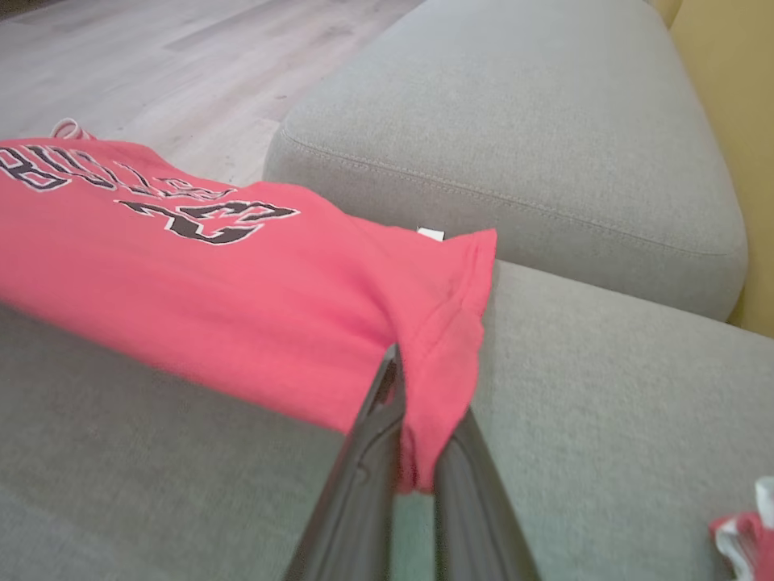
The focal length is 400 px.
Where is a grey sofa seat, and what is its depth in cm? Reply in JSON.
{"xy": [508, 119], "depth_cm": 43.6}
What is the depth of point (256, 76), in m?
1.26
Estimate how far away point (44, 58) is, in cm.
124.0
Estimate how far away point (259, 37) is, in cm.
148.1
